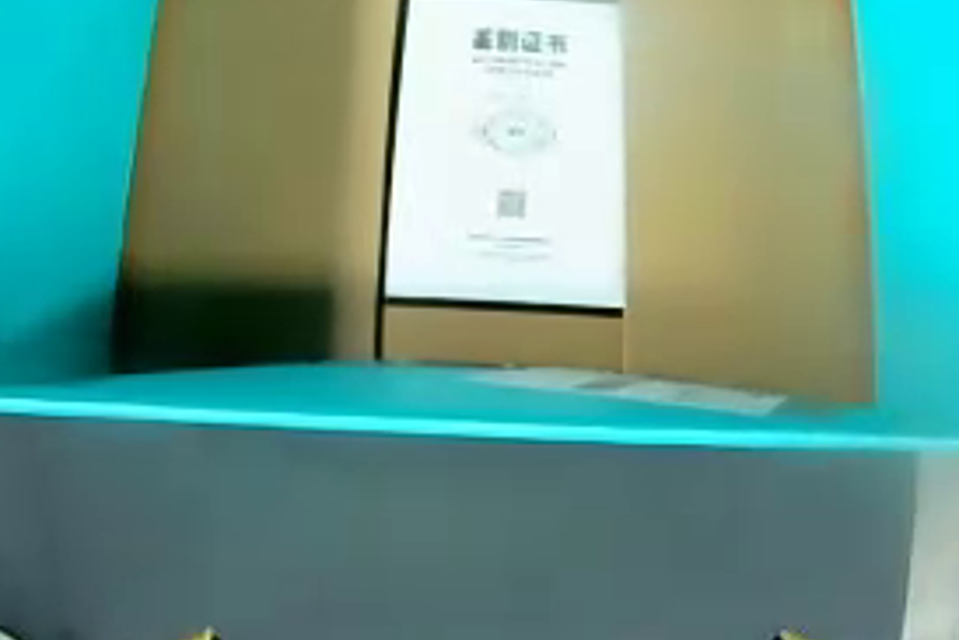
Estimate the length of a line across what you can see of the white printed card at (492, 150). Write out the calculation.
Physical span ~ 11.1 cm
Edge pixels: (394, 147), (622, 156)
Apparent span = sqrt((622 - 394)**2 + (156 - 147)**2) = 228 px
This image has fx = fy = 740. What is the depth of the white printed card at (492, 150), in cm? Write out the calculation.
Distance from the camera = focal length * physical span / apparent span = 740 * 11.1 / 228 = 36.0 cm
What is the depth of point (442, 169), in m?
0.346
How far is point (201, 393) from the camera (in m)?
0.224
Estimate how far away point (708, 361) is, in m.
0.348
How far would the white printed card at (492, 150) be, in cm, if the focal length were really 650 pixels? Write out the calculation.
Distance from the camera = focal length * physical span / apparent span = 650 * 11.1 / 228 = 31.6 cm
